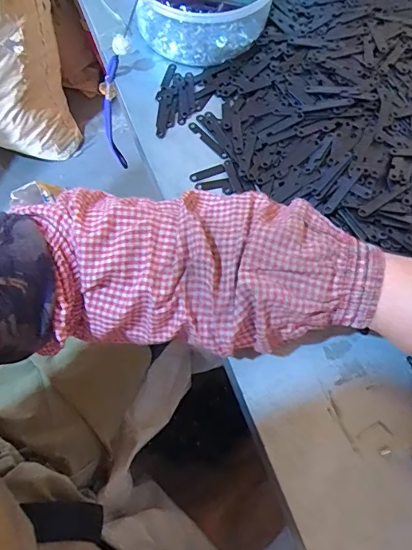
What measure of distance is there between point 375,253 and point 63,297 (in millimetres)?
216

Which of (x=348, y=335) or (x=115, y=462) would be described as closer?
(x=348, y=335)

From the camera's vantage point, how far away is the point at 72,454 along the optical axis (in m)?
0.516

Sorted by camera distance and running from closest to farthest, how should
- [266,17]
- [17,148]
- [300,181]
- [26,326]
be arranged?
[26,326], [300,181], [266,17], [17,148]

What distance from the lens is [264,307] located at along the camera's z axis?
0.967ft

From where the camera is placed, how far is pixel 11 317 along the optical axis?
276mm

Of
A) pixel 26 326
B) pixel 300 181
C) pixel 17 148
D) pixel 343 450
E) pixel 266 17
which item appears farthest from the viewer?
pixel 17 148

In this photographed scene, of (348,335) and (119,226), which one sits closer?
(119,226)

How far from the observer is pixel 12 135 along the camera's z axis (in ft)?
3.973

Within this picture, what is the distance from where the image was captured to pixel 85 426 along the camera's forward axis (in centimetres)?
52.5

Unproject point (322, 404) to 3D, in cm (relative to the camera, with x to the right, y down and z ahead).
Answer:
(8.4, 9.4, 35.1)

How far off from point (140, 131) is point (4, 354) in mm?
242

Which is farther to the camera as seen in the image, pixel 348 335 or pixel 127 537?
pixel 127 537

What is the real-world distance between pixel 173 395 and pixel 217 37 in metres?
0.469

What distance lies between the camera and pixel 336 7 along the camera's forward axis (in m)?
0.471

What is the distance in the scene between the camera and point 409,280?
302mm

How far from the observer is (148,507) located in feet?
2.075

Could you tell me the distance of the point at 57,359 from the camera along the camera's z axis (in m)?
0.501

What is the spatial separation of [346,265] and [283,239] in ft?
0.149

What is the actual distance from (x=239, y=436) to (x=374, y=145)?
0.869 m

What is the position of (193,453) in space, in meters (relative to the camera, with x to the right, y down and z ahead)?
(-0.034, 0.417, 1.117)

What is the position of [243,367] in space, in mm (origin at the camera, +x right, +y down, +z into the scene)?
(28, 70, 357)

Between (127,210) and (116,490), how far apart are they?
414 millimetres
